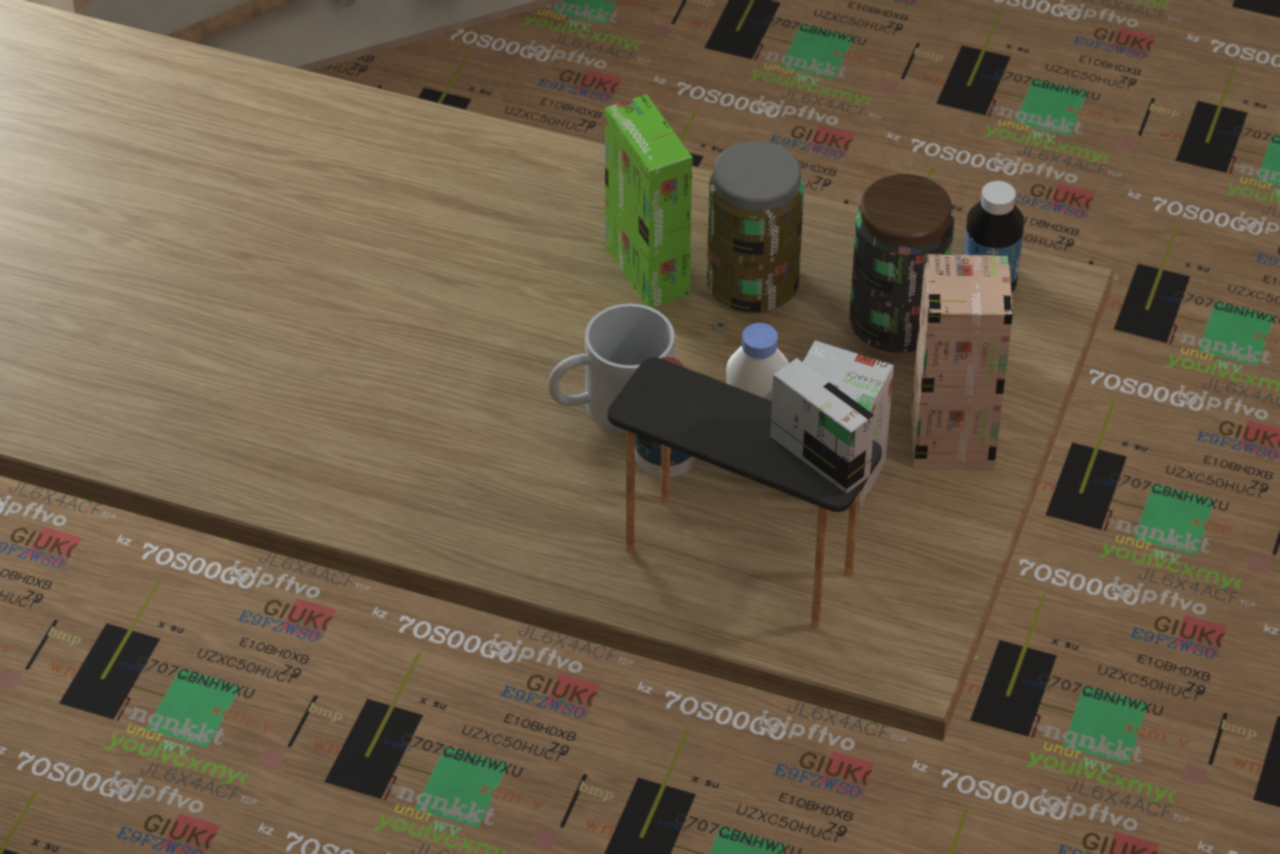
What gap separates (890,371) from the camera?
2.942 m

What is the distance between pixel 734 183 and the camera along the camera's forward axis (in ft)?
10.062

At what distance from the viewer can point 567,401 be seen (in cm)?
304.8

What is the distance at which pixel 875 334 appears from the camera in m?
3.110

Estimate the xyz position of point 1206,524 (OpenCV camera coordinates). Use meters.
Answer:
(0.657, 0.113, 4.024)

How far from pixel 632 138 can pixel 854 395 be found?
32.6 cm

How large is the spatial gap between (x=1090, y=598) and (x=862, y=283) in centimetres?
97.8

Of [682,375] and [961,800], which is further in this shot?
[961,800]

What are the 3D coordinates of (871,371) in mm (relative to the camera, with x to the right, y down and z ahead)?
(196, -47, 2941)

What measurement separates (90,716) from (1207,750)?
48.41 inches

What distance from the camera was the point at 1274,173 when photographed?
14.512 ft

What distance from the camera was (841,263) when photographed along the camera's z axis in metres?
3.204

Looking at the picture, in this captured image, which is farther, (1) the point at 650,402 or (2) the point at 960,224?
(2) the point at 960,224

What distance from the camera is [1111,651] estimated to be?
153.41 inches

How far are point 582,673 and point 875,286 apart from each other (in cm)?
93.8

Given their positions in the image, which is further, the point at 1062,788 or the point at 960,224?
the point at 960,224

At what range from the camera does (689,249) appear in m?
3.131

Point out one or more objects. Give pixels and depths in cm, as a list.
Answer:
- jar (896, 257): 303.1 cm
- box (648, 200): 306.3 cm
